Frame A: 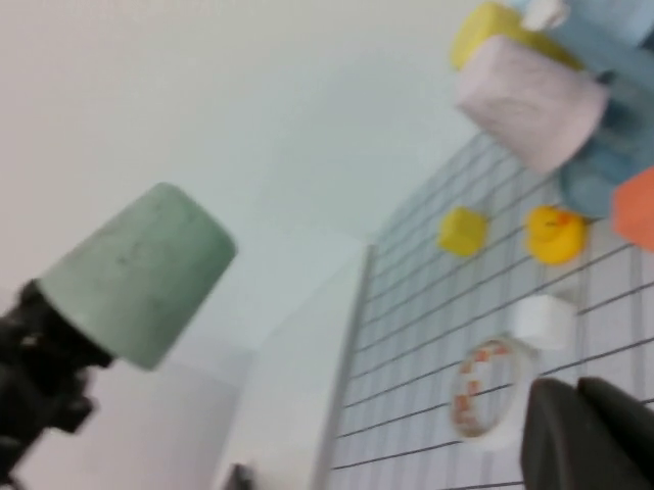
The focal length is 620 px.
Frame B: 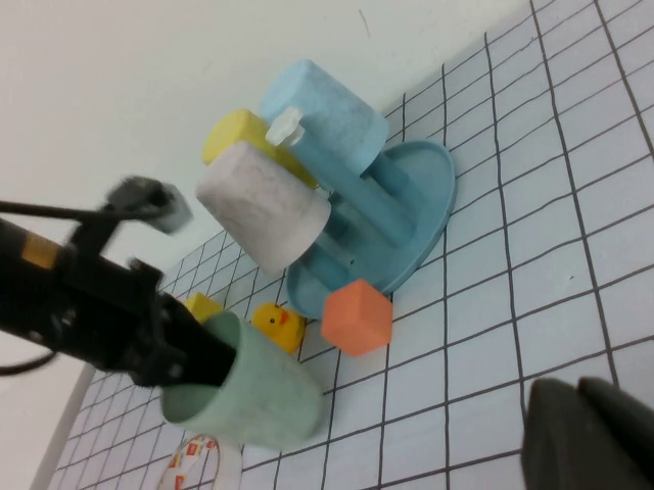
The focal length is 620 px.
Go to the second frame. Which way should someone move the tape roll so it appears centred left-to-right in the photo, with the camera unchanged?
Right.
